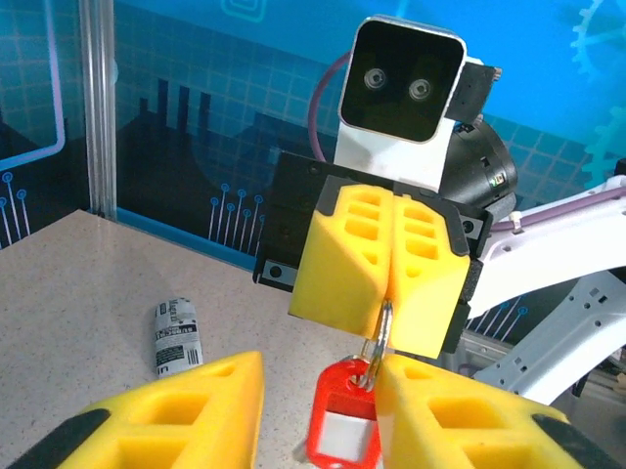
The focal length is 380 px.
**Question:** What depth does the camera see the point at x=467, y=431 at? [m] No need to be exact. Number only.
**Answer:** 0.06

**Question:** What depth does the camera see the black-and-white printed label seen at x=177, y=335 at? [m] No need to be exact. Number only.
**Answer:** 0.54

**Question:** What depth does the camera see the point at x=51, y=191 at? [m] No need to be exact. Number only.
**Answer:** 0.71

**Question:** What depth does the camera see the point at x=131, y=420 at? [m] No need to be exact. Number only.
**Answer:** 0.06

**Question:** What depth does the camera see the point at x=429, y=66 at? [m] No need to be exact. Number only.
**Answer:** 0.15

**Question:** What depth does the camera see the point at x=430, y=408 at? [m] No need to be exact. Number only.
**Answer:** 0.07

